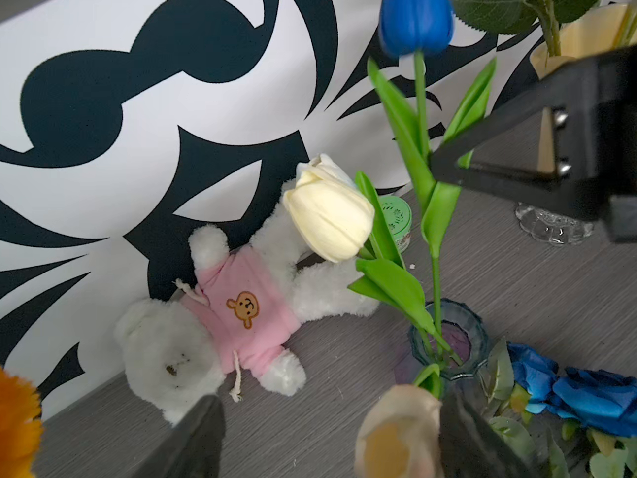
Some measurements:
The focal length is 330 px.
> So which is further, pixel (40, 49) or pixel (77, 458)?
pixel (77, 458)
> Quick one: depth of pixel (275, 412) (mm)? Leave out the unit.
398
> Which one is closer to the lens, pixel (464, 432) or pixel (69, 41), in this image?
pixel (464, 432)
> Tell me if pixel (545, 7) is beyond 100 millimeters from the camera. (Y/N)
Y
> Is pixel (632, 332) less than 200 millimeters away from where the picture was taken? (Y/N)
N
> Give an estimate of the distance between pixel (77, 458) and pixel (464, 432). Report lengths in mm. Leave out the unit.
531
